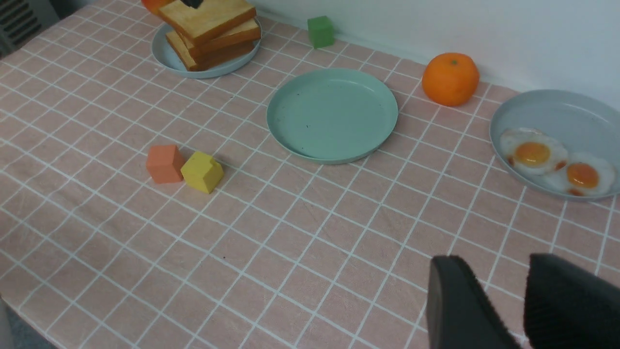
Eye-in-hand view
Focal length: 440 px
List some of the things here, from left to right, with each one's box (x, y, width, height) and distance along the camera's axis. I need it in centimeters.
1. orange block: [146, 144, 40, 40]; 56.1 cm
2. gray plate: [151, 23, 109, 56]; 76.0 cm
3. bread slice: [166, 31, 88, 40]; 71.5 cm
4. bread slice: [180, 19, 81, 40]; 70.1 cm
5. yellow block: [181, 152, 43, 41]; 54.8 cm
6. green plate: [267, 68, 131, 96]; 63.6 cm
7. green block: [308, 16, 27, 32]; 71.1 cm
8. orange fruit: [421, 53, 59, 54]; 59.6 cm
9. gray plate: [490, 90, 130, 111]; 59.4 cm
10. fried egg: [499, 128, 69, 47]; 55.9 cm
11. fried egg: [543, 152, 74, 44]; 53.5 cm

